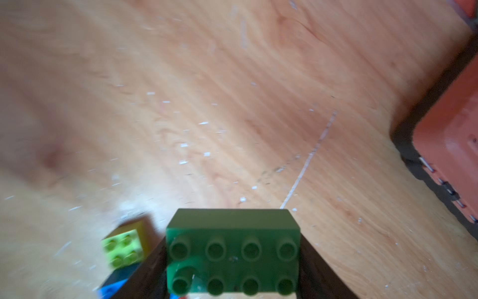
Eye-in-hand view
relative to the camera, is the lime brick at pixel 125,245 farther or closer than the green brick at pixel 233,250? Return JSON.
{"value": "farther"}
Which horizontal direction in the frame leads the green brick at pixel 233,250 to the lime brick at pixel 125,245? Return JSON.
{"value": "left"}
